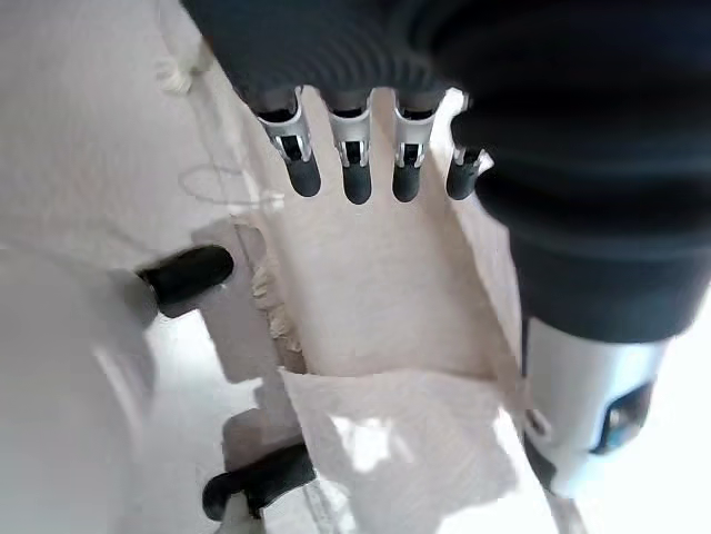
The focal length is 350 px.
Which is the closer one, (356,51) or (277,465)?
(356,51)

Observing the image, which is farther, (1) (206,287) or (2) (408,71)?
(1) (206,287)

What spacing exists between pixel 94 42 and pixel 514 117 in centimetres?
87.0

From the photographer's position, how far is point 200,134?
606mm

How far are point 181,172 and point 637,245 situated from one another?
676 millimetres

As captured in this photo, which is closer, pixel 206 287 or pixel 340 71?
pixel 340 71

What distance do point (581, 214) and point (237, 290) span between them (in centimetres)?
57.7

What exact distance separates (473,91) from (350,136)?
9.2 centimetres

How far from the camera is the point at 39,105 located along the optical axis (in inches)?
24.15

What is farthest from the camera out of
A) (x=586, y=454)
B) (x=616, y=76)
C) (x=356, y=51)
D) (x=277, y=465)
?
(x=277, y=465)

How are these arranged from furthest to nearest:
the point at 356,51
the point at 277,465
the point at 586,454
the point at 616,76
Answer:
the point at 277,465 → the point at 586,454 → the point at 356,51 → the point at 616,76

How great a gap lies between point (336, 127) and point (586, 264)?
0.373 feet

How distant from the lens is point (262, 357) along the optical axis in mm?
574

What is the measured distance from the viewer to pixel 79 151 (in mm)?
605

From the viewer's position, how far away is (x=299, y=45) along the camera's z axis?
2.91 inches

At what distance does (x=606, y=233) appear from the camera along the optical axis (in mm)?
62

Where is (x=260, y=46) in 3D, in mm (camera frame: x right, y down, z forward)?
(-23, -53, 77)

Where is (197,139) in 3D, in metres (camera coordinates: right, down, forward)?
(-0.288, -0.255, 0.605)

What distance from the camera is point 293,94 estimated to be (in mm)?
113

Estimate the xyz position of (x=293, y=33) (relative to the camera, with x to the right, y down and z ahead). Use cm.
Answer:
(-1.4, -5.2, 7.1)

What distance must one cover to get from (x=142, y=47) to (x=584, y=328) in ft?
2.725

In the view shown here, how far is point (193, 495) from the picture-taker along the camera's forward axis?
0.553 m

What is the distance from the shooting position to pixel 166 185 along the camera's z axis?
599 mm
